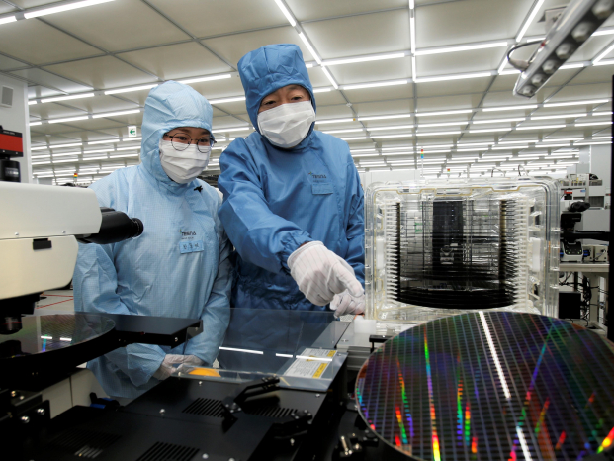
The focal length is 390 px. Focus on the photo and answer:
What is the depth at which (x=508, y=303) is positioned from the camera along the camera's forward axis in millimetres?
853

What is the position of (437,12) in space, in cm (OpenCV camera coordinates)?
(120, -200, 360)

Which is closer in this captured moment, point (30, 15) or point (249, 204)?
point (249, 204)

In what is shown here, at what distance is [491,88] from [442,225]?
5.61 metres

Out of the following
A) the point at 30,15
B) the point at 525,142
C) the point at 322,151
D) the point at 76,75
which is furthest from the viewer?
the point at 525,142

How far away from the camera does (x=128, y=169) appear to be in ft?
4.48

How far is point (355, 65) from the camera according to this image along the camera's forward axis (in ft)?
15.7

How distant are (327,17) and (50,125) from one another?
6.07 meters

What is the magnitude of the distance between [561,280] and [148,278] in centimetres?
455

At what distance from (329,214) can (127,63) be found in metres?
4.36

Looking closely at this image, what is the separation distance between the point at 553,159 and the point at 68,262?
13.7 metres

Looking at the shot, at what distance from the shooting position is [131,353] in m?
1.09

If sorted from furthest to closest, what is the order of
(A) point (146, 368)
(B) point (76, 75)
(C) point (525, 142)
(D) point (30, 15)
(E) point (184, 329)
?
1. (C) point (525, 142)
2. (B) point (76, 75)
3. (D) point (30, 15)
4. (A) point (146, 368)
5. (E) point (184, 329)

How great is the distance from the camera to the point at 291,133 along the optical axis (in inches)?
50.2

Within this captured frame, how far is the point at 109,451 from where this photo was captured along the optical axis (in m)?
0.46

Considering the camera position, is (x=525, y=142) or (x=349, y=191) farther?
(x=525, y=142)

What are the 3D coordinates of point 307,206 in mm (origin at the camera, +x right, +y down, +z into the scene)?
(0, -82, 1318)

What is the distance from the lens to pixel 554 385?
42 cm

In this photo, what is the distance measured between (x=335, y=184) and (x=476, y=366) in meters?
0.95

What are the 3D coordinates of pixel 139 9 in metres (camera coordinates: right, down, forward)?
(-1.48, -1.96, 3.48)

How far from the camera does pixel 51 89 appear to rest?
5.38m

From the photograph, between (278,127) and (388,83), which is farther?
(388,83)

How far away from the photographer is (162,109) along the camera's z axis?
1281 mm
